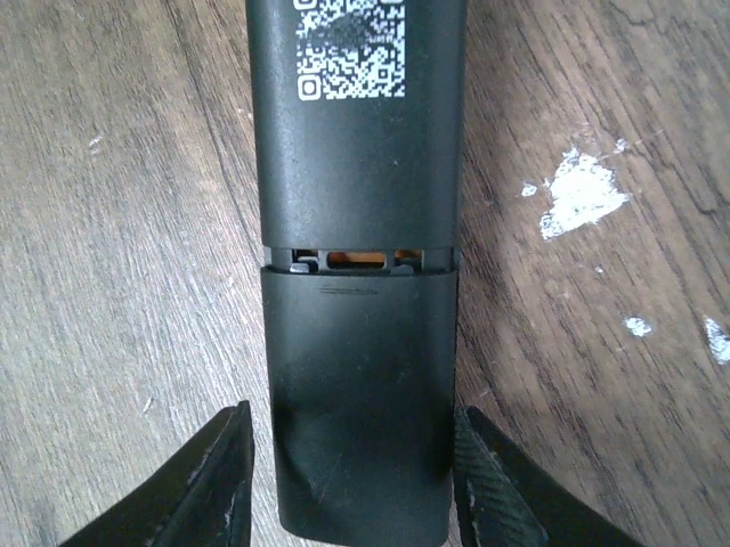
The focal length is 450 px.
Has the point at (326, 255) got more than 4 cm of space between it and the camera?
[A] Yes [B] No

A

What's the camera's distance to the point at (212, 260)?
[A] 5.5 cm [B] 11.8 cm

B

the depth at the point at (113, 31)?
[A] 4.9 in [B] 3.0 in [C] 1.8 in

A

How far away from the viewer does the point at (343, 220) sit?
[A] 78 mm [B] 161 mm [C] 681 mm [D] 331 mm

A

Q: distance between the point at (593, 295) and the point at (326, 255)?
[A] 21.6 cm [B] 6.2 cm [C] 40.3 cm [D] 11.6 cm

B

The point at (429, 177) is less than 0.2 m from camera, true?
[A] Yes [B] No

A

